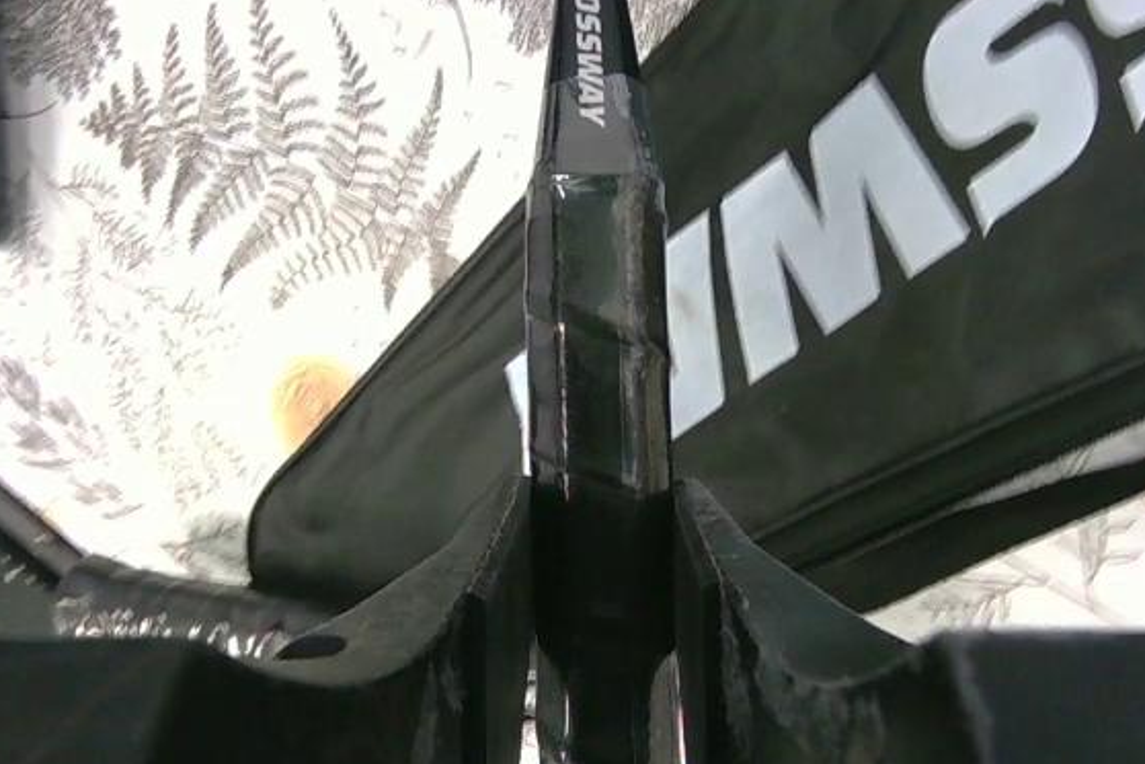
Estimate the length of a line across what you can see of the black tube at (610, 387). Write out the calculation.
Physical size: about 2.3 cm
Opposite edges: (529, 389), (667, 386)
Apparent size = sqrt((667 - 529)^2 + (389 - 386)^2) = 138 px
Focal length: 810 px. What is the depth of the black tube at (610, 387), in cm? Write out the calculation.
Distance from the camera = focal length * physical size / apparent size = 810 * 2.3 / 138 = 13.5 cm
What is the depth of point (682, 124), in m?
0.222
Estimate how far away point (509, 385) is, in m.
0.247
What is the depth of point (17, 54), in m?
0.292
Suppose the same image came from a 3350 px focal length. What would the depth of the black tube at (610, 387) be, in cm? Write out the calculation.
Distance from the camera = focal length * physical size / apparent size = 3350 * 2.3 / 138 = 55.8 cm
